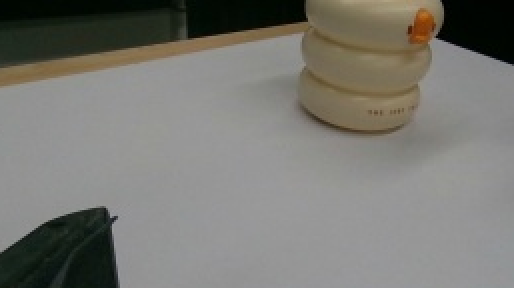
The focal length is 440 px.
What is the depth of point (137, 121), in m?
0.33
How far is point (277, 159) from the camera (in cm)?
30.6
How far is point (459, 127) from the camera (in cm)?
37.3
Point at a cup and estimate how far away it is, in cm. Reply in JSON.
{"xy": [377, 21], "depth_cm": 28.8}
